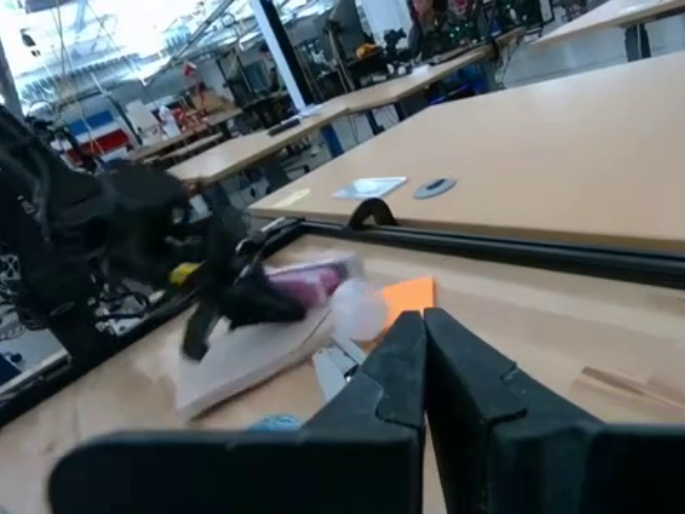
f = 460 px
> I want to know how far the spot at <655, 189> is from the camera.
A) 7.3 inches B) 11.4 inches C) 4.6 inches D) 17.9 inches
D
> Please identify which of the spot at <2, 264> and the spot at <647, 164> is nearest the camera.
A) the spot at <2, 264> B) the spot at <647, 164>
B
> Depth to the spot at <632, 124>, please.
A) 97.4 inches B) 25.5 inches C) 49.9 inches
B
